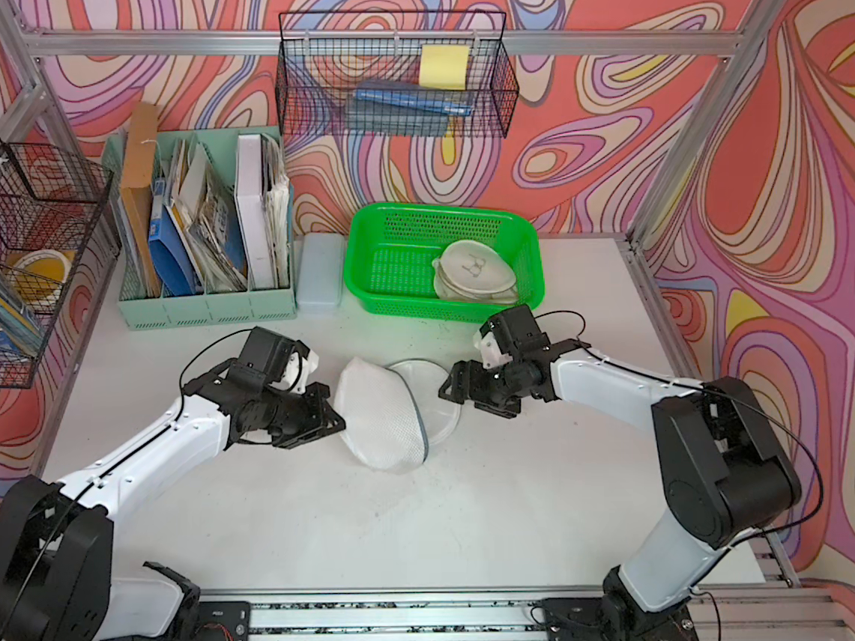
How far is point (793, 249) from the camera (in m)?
0.823
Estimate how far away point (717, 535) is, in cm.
47.3
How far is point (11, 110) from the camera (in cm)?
89.2
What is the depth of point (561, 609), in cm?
75.6
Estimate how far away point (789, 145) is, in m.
0.833
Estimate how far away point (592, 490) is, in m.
0.861
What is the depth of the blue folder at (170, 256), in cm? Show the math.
True size ≈ 16.0 cm
Edge pixels: (155, 216), (186, 295)
Apparent size = √((186 − 155)² + (295 − 216)²) = 85 px
Focal length ≈ 550 px
Depth = focal length × true size ÷ apparent size = 550 × 16.0 ÷ 85 = 103.5 cm
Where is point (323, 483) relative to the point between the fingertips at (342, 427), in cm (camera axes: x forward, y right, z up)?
5.5, -3.2, -10.4
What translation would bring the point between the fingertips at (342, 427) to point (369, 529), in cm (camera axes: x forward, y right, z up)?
0.7, 4.1, -15.7
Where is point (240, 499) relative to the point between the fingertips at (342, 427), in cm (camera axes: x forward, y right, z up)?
3.1, -16.1, -12.2
